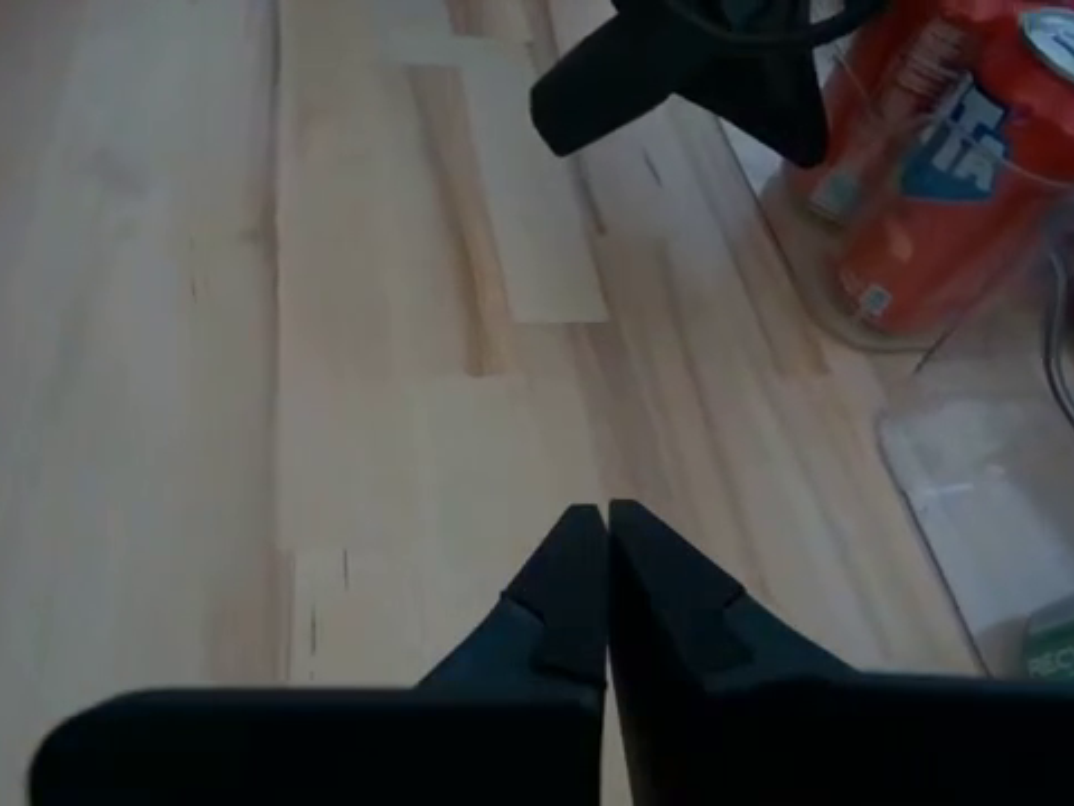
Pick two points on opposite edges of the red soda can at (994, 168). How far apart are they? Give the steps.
True span ≈ 5.4 cm
Endpoints: (943, 113), (1040, 218)
Apparent span = √((1040 − 943)² + (218 − 113)²) = 143 px
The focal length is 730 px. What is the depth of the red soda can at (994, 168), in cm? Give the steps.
Distance = focal length × true span / apparent span = 730 × 5.4 / 143 = 27.6 cm
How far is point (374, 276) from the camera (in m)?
0.300
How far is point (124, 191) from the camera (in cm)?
30.0
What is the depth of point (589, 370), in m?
0.292
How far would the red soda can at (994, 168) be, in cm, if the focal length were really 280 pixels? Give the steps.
Distance = focal length × true span / apparent span = 280 × 5.4 / 143 = 10.6 cm
